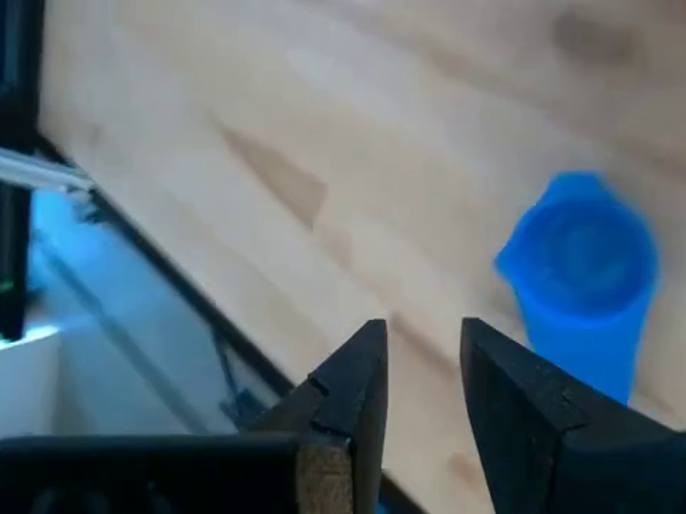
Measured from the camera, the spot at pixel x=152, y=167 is 38 cm away.
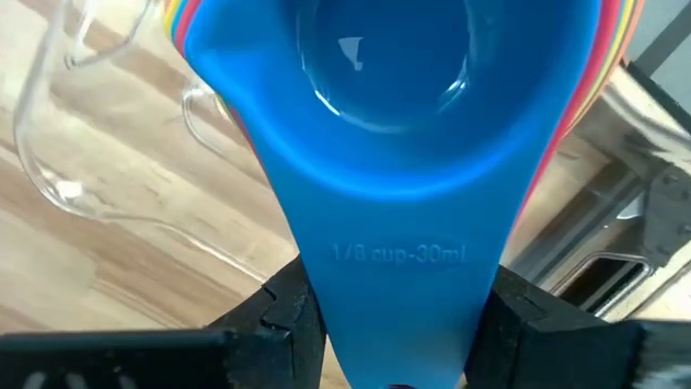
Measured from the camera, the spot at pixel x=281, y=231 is 26 cm away.
